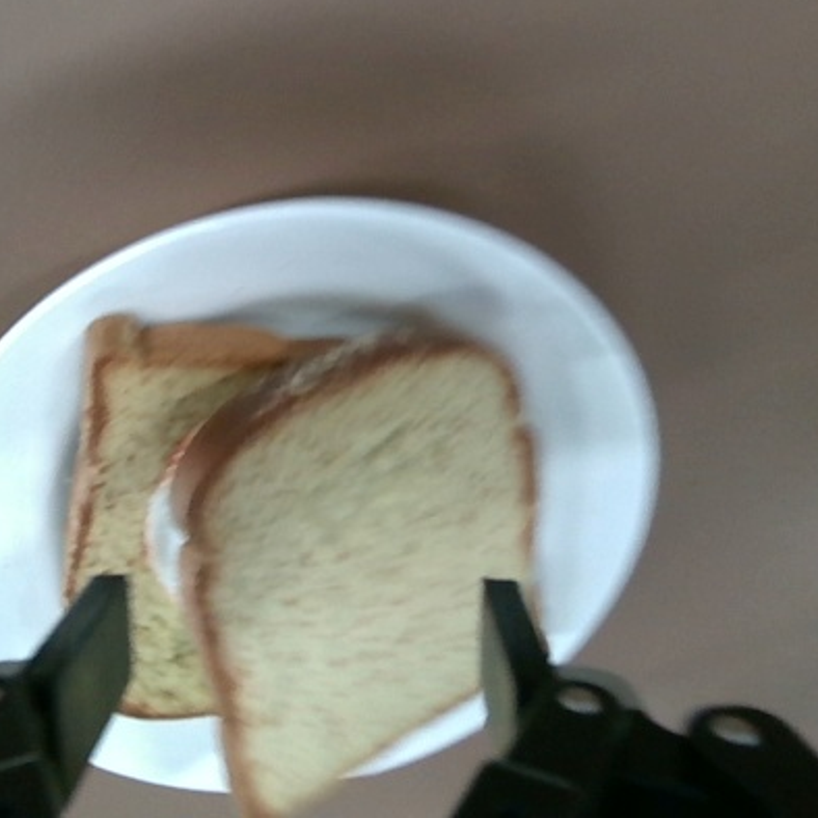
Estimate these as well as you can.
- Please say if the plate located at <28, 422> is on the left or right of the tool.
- I'd say left.
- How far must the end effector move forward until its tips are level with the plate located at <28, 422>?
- That'd be 6.0 centimeters.
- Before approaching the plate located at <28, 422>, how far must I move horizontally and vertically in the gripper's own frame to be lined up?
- Go 8.1 centimeters to the left and 2.6 centimeters up.
